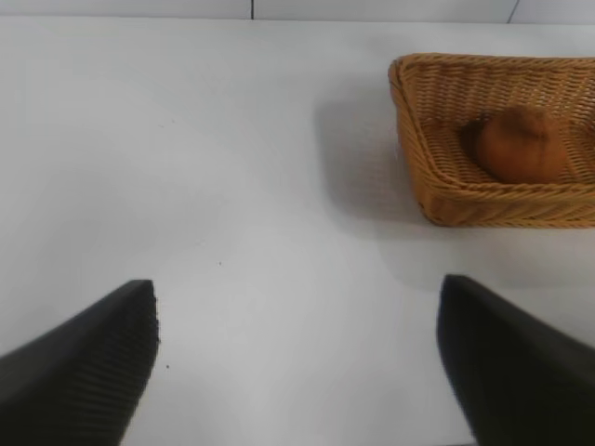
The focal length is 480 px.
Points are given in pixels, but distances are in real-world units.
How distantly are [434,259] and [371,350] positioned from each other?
0.113 m

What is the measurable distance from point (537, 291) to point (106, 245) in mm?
387

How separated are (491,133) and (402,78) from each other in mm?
120

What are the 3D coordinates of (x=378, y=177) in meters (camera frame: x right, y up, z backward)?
(0.079, 0.034, -0.505)

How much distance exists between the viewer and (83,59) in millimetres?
581

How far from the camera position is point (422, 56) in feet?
1.659

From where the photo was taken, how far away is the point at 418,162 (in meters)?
0.412

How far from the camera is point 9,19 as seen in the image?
0.618m

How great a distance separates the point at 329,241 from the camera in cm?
44.9

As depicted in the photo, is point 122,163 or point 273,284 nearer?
point 273,284

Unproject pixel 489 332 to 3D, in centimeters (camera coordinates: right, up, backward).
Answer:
(3.7, -2.5, -9.7)

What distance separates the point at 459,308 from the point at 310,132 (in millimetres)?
443

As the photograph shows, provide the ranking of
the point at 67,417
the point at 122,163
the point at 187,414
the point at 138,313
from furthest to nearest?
1. the point at 122,163
2. the point at 187,414
3. the point at 138,313
4. the point at 67,417

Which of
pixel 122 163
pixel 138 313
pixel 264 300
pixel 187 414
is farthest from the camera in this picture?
pixel 122 163

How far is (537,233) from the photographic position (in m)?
0.476

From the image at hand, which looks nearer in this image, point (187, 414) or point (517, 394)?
point (517, 394)

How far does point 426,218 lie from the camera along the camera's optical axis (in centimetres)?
47.4

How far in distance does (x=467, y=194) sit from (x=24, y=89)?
1.584 feet

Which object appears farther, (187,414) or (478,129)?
(478,129)

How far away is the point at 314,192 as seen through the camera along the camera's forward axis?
484mm

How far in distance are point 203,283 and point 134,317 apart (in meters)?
0.306

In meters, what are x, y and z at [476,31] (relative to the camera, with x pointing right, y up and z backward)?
(0.253, 0.262, -0.706)

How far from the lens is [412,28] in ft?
2.282
